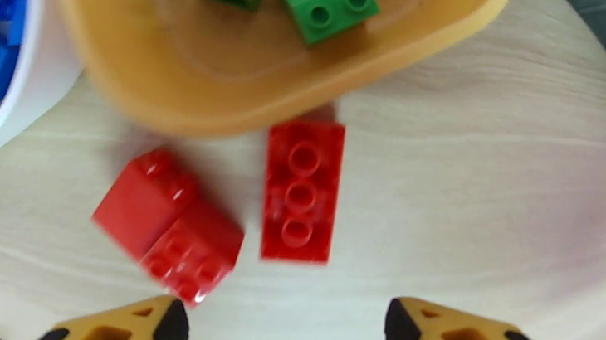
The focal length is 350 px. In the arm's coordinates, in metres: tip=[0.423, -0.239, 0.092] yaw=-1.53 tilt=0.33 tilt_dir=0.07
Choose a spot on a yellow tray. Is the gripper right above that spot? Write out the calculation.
Yellow tray: at (479, 9)
Where the gripper would land: (288, 234)
Gap right in the image ≈ 0.059 m
Gap up in the image ≈ 0.091 m
Image right, in the arm's axes = (cos(yaw), sin(yaw)) = (cos(-1.53), sin(-1.53)) = (0.041, -0.999)
Image up, in the arm's axes = (-sin(yaw), cos(yaw)) = (0.999, 0.041)
Move = gap right × image right + gap up × image up = 0.059 × (0.041, -0.999) + 0.091 × (0.999, 0.041) = (0.093, -0.055) m
New position = tip + move = (0.423, -0.239) + (0.093, -0.055) = (0.516, -0.294) m
Distance to move = √(0.093² + (-0.055)²) = 0.108 m
Lined up (within 0.02 m)? 0.108 ≥ 0.02, so no
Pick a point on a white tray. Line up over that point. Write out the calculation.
White tray: at (40, 83)
Where the gripper would land: (288, 234)
Gap right in the image ≈ -0.097 m
Gap up in the image ≈ 0.068 m
Image right, in the arm's axes = (cos(yaw), sin(yaw)) = (cos(-1.53), sin(-1.53)) = (0.041, -0.999)
Image up, in the arm's axes = (-sin(yaw), cos(yaw)) = (0.999, 0.041)
Move = gap right × image right + gap up × image up = -0.097 × (0.041, -0.999) + 0.068 × (0.999, 0.041) = (0.064, 0.100) m
New position = tip + move = (0.423, -0.239) + (0.064, 0.100) = (0.487, -0.139) m
Distance to move = √(0.064² + 0.100²) = 0.119 m
Lined up to begin with (within 0.02 m)? 0.119 ≥ 0.02, so no
